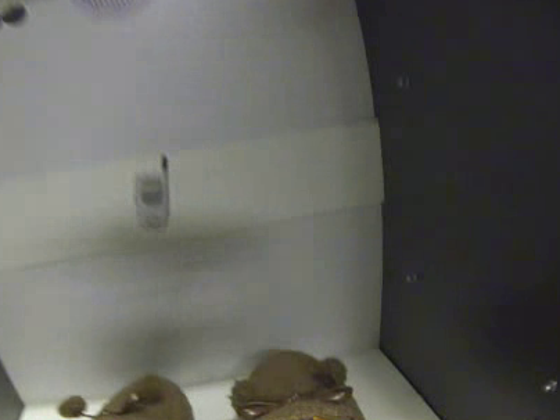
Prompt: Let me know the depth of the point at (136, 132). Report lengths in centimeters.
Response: 29.7 cm.

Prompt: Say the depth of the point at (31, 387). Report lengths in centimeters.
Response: 32.5 cm.

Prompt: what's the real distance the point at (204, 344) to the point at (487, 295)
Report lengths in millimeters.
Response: 226 mm.

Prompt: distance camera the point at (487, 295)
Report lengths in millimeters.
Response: 251 mm.

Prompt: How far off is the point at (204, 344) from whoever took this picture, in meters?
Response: 0.355 m.

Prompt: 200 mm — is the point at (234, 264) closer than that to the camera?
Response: No.

